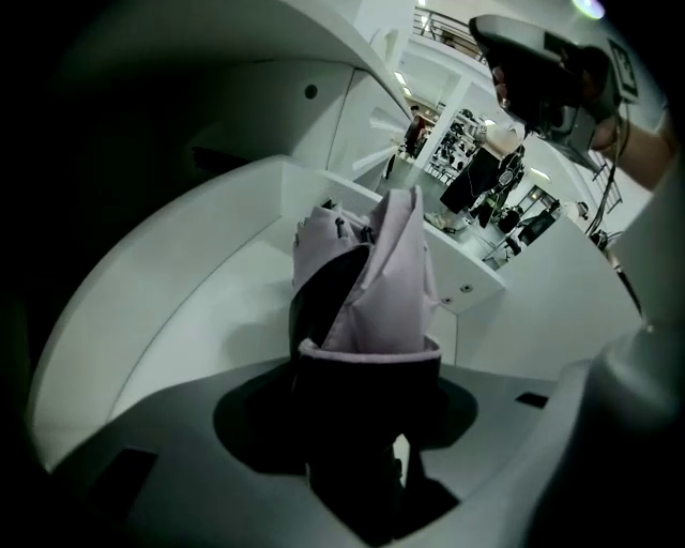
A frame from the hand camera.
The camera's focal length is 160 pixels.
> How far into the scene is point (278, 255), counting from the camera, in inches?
6.7 in
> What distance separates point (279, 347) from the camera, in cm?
12.7 cm
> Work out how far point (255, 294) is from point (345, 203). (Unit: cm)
12.7 cm
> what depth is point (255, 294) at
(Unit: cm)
14.1 cm
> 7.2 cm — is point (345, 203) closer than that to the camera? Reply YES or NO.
NO
